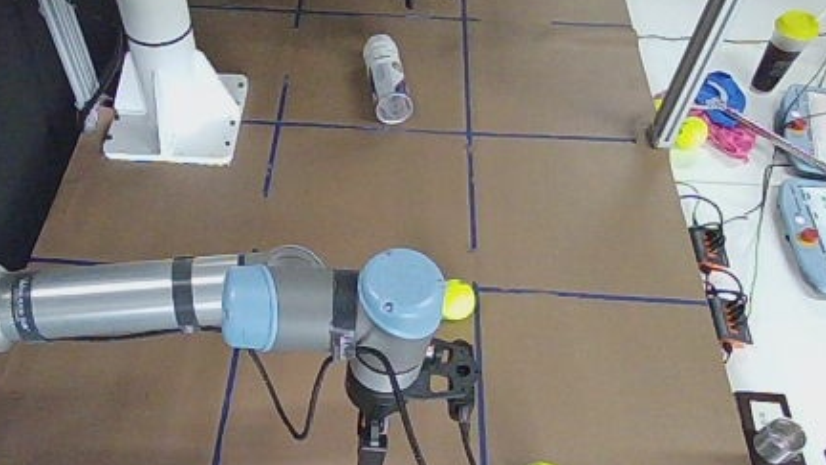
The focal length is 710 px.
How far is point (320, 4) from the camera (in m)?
1.723
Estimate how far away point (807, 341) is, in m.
1.299
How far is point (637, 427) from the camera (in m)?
1.084
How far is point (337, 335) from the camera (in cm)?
61.5
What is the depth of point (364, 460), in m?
0.774
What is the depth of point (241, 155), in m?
1.427
